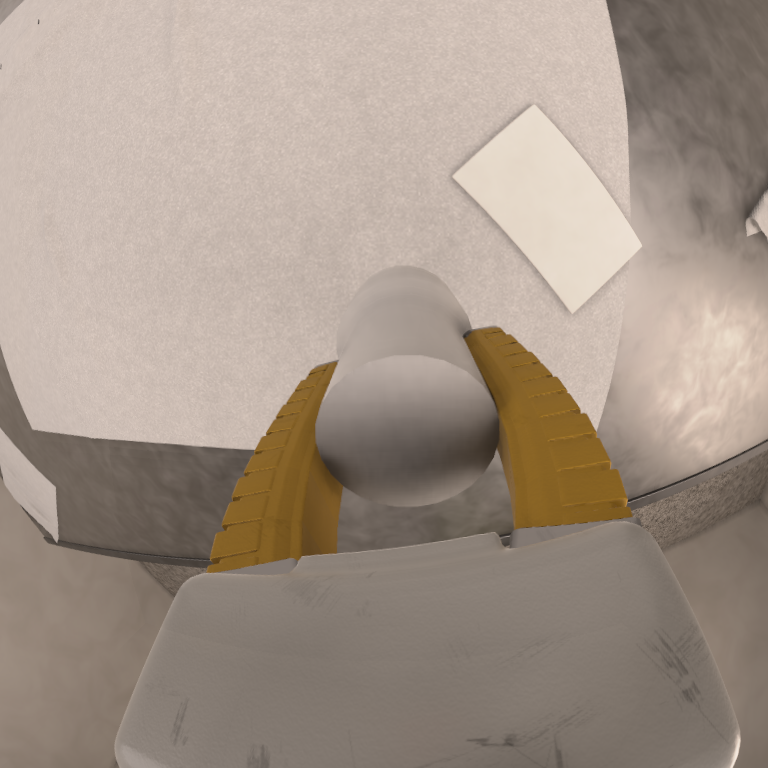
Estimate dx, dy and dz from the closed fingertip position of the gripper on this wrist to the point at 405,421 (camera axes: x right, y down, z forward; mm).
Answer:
(-7, 14, -74)

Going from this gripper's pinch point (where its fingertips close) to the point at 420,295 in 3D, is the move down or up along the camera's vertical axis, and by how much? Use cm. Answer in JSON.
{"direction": "up", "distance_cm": 3.6}

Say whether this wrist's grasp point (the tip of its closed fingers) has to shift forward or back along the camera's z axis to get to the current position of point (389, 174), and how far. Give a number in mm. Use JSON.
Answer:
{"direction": "forward", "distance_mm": 169}

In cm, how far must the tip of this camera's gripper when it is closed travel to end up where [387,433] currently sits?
7.6

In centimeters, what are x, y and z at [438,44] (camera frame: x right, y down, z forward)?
(6.0, -37.7, 25.9)

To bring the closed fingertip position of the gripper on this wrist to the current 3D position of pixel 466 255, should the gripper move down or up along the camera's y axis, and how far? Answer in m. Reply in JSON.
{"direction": "up", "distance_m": 0.141}

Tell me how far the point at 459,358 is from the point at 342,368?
0.035 meters

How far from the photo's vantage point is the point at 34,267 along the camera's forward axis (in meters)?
0.385

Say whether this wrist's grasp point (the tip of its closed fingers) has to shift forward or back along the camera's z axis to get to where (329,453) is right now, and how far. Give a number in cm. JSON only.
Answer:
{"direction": "back", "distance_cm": 6.2}

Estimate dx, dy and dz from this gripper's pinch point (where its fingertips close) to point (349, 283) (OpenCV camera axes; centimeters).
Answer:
(-5.2, -11.2, 22.8)

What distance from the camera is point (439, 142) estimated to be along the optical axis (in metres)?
0.317

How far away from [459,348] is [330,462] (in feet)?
0.180

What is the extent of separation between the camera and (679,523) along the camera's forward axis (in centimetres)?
167.8

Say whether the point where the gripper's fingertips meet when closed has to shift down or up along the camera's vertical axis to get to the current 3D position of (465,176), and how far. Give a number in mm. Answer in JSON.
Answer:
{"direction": "up", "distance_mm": 219}

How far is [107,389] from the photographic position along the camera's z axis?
0.485m

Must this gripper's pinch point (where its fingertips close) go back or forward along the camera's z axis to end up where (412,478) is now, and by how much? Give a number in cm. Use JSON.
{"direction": "back", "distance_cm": 6.6}

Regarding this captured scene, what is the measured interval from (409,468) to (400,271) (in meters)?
0.120

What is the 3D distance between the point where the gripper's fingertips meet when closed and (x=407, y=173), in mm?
280

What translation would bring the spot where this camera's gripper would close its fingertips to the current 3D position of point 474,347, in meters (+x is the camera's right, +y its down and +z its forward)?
(0.025, -0.011, -0.024)

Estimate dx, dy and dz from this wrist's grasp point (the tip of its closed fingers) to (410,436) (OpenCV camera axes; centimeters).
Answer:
(-0.5, 1.9, -7.3)
